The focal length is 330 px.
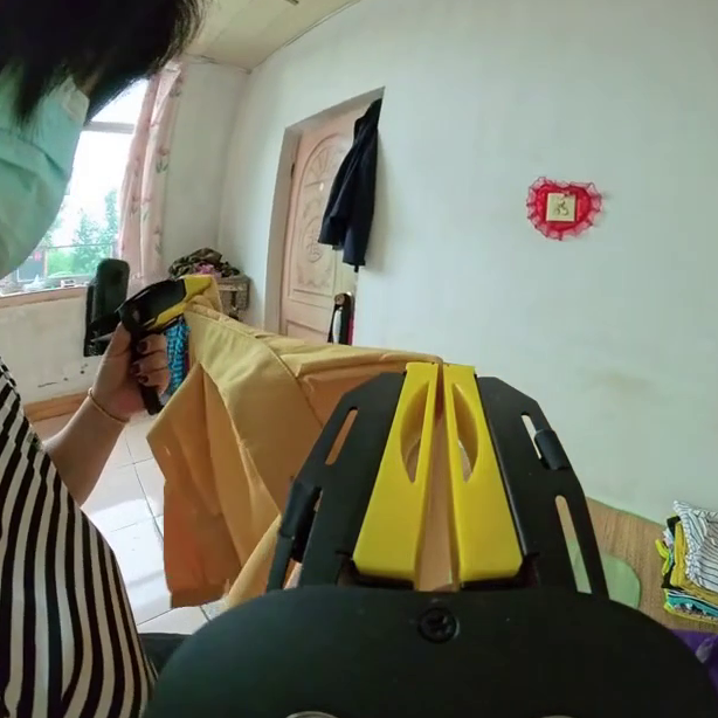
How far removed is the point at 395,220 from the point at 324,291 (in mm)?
1007

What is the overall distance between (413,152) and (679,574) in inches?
86.36

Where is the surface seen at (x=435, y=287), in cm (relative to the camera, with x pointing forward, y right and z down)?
(160.9, 37.7, -36.7)

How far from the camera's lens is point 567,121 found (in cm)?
97.1

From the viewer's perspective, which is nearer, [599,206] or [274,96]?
[599,206]

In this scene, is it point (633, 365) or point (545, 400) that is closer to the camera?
point (633, 365)

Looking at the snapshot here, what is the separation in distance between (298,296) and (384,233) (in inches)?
51.46

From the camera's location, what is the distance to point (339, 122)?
7.476 feet

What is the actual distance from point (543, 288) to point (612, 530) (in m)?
1.043

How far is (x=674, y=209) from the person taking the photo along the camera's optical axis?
73.3 centimetres

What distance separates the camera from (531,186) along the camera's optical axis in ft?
3.789

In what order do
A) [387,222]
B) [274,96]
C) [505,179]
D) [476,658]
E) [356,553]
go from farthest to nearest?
[274,96]
[387,222]
[505,179]
[356,553]
[476,658]

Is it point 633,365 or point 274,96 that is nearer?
point 633,365

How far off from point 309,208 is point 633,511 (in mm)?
3055

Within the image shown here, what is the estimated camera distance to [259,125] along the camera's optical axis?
3.102m

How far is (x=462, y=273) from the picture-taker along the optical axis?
1.477 meters

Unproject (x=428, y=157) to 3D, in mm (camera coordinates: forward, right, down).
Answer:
(1532, 316, -1070)

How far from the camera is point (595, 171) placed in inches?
36.86

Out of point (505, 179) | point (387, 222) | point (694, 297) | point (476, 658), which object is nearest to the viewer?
point (476, 658)

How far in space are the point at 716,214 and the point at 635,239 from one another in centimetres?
33.8

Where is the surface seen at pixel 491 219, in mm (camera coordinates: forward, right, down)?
(1323, 570, -642)

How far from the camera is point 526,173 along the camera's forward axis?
1.160 meters

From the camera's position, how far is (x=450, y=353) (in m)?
1.578
